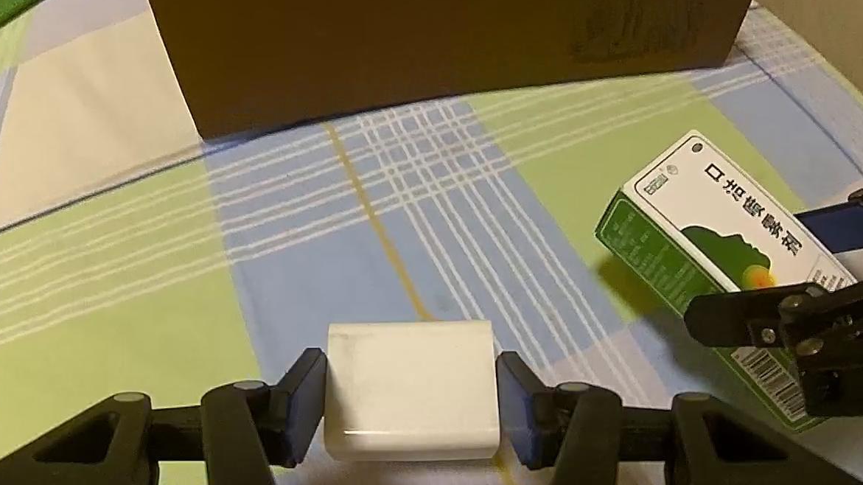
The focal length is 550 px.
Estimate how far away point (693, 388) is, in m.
0.20
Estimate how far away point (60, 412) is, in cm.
19.7
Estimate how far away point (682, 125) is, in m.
0.29
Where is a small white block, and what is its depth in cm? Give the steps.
Location: (412, 390)
Edges: (409, 323), (412, 460)
Apparent span = √((412 - 409)² + (460 - 323)²) = 137 px
True span ≈ 4.0 cm
Depth = focal length · true span / apparent span = 550 · 4.0 / 137 = 16.1 cm
